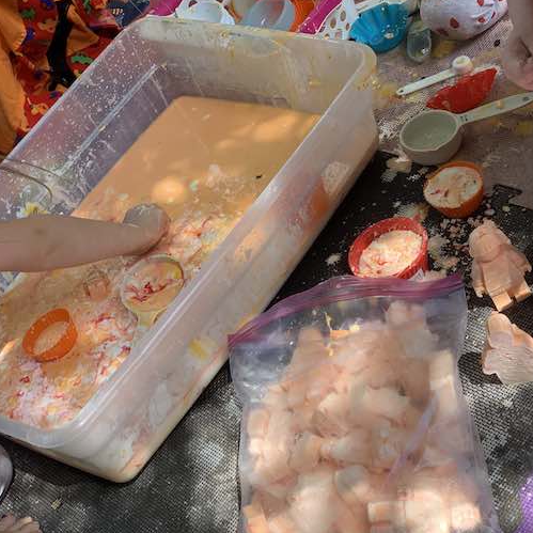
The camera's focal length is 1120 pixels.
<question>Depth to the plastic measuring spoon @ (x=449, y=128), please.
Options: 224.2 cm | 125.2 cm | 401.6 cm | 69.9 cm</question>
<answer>125.2 cm</answer>
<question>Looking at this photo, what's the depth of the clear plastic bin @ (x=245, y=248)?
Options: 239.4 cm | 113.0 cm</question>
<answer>113.0 cm</answer>
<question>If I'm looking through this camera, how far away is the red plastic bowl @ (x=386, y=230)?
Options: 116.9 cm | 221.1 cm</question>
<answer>116.9 cm</answer>
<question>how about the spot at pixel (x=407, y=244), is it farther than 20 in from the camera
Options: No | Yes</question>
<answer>Yes</answer>
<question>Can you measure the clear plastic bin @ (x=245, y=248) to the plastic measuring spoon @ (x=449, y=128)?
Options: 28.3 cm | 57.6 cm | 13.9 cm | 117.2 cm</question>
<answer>28.3 cm</answer>
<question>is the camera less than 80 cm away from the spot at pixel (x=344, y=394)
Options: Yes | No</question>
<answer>No</answer>
